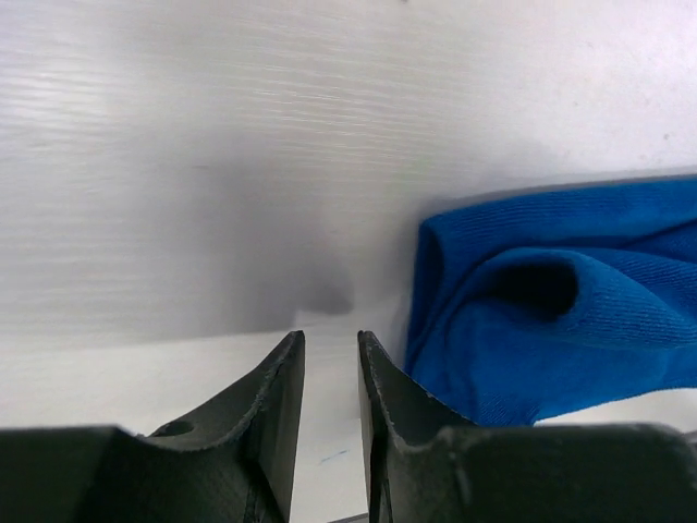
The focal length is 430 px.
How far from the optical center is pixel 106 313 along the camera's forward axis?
128 millimetres

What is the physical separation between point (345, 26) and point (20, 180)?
3.35 inches

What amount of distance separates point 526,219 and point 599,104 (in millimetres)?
43

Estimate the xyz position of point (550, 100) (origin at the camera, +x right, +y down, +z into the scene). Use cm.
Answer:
(6.1, -5.1, 13.1)

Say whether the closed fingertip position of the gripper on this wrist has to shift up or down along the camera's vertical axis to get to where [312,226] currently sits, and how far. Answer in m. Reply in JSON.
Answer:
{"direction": "up", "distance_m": 0.036}

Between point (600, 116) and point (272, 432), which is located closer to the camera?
point (272, 432)

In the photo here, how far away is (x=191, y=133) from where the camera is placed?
0.104m

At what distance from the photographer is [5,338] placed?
0.122 metres

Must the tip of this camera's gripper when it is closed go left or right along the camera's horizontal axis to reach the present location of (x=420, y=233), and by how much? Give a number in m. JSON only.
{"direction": "right", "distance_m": 0.031}

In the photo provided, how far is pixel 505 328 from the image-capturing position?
0.178 metres

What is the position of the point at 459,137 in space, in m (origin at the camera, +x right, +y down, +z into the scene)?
(0.032, -0.039, 0.129)

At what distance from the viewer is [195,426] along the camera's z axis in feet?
0.235

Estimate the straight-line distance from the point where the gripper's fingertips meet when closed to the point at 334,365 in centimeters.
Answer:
3.4

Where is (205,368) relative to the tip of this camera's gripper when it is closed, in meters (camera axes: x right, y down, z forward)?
(-0.047, 0.014, 0.007)

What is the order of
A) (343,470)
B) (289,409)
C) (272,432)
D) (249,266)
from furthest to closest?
(343,470), (249,266), (289,409), (272,432)

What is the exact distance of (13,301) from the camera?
0.116 meters

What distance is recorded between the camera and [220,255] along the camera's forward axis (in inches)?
5.04

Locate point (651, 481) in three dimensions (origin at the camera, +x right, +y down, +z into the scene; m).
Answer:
(0.022, 0.016, 0.031)

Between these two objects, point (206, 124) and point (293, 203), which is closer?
point (206, 124)

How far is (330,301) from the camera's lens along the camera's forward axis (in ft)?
0.506

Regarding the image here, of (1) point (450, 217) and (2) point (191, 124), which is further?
(1) point (450, 217)

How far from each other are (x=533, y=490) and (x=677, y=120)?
6.90 inches

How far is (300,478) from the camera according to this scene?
22.7cm

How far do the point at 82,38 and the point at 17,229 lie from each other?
1.99 inches

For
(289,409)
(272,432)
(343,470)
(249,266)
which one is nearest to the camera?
(272,432)

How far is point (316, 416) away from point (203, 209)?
0.390ft
